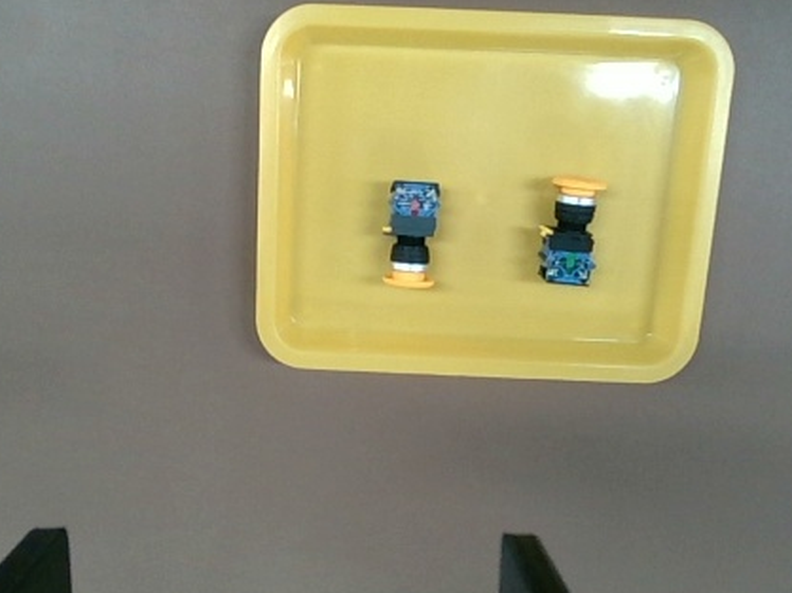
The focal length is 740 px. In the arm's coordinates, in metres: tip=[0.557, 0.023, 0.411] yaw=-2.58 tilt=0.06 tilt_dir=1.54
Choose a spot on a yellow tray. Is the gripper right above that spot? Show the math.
Yellow tray: pixel (484, 105)
Spot straight below the gripper: (337, 273)
Gap right in the picture ≈ 0.111 m
Gap up in the picture ≈ 0.126 m
Picture right, in the arm's axes = (cos(yaw), sin(yaw)) = (cos(-2.58), sin(-2.58)) = (-0.846, -0.533)
Picture up, in the arm's axes = (-sin(yaw), cos(yaw)) = (0.533, -0.846)
Move = gap right × picture right + gap up × picture up = 0.111 × (-0.846, -0.533) + 0.126 × (0.533, -0.846) = (-0.027, -0.166) m
New position = tip + move = (0.557, 0.023) + (-0.027, -0.166) = (0.530, -0.143) m
Distance to move = √((-0.027)² + (-0.166)²) = 0.168 m
Lined up (within 0.02 m)? 0.168 ≥ 0.02, so no
